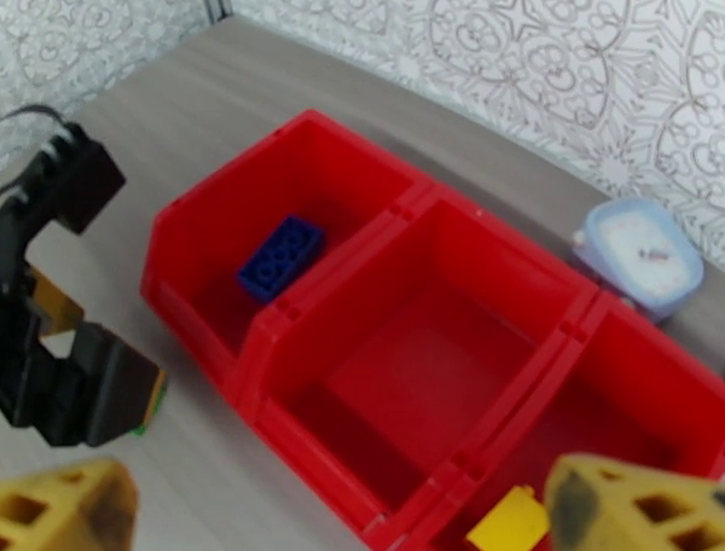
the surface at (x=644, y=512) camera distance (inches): 3.0
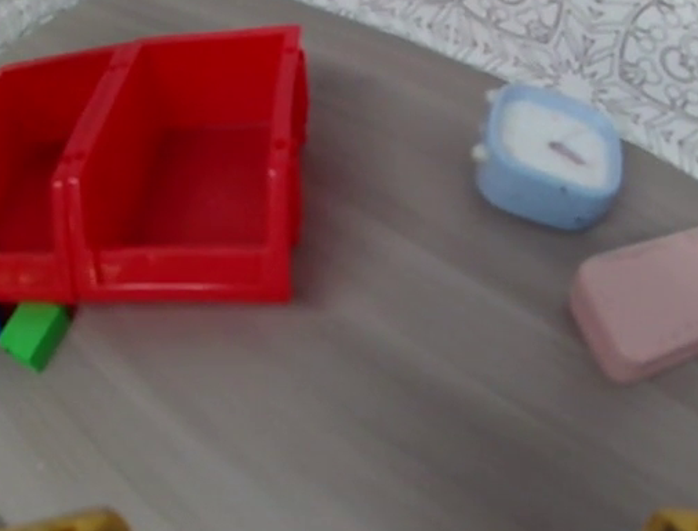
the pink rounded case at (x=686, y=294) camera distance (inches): 10.9
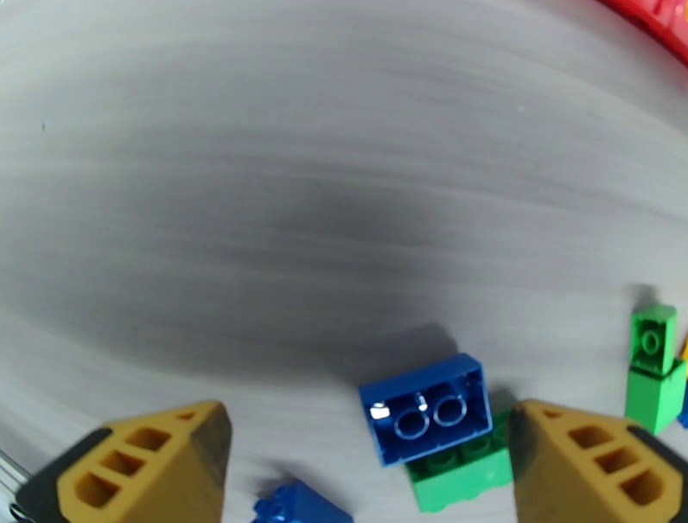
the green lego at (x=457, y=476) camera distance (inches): 4.6
